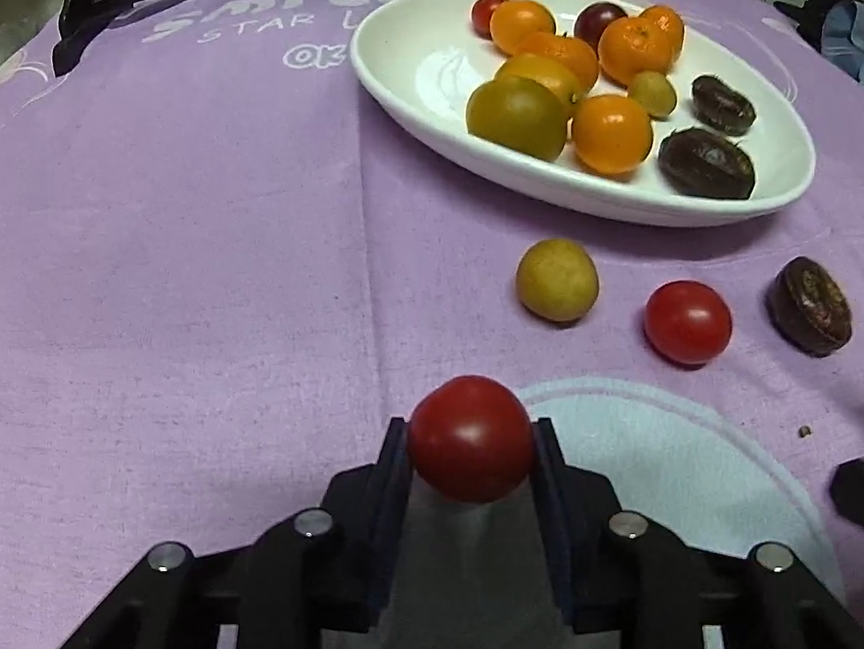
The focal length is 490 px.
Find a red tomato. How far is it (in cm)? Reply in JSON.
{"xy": [471, 451], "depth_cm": 10.2}
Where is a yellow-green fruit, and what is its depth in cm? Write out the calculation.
Pixel: (558, 280)
Opposite edges: (517, 267), (599, 294)
Span in the image = √((599 - 517)² + (294 - 267)²) = 86 px
Actual span ≈ 2.7 cm
Depth = focal length · actual span / span in the image = 490 · 2.7 / 86 = 15.4 cm
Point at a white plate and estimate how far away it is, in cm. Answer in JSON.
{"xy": [405, 62], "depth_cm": 24.4}
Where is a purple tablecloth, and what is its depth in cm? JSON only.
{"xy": [147, 246], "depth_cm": 16.5}
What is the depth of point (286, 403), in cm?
13.6
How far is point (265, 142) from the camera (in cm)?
20.7
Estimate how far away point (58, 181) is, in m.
0.184
